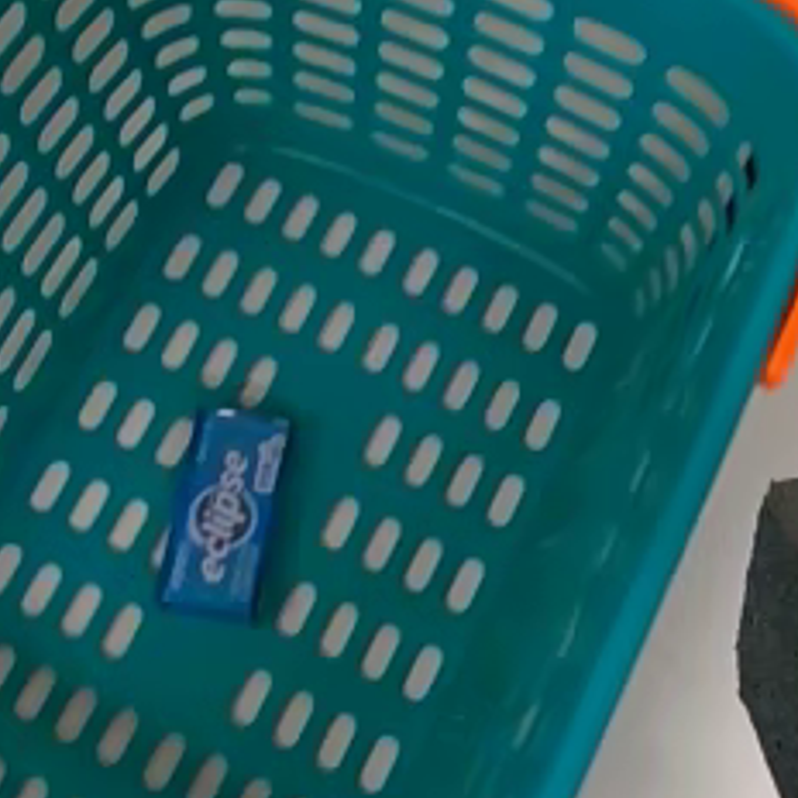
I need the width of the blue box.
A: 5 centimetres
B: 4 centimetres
B
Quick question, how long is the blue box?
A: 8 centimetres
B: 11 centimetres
A
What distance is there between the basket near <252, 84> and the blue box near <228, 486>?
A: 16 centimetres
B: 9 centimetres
A
